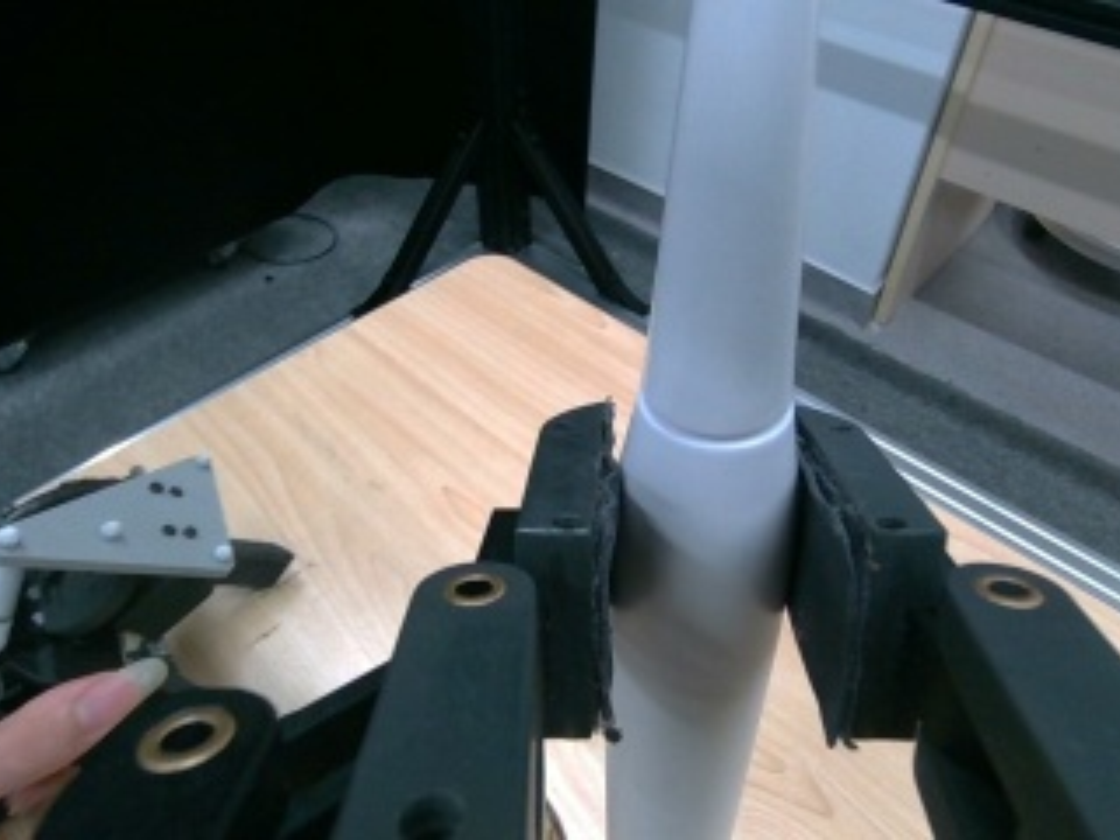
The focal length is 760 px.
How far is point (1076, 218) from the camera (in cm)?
117.6
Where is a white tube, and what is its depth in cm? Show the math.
Position in the image: (708, 442)
Edges: (634, 413), (791, 425)
Apparent size = sqrt((791 - 634)^2 + (425 - 413)^2) = 157 px
Actual size ≈ 1.8 cm
Distance from the camera = focal length * actual size / apparent size = 760 * 1.8 / 157 = 8.7 cm
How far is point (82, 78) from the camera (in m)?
1.231
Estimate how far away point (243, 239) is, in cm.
168.5
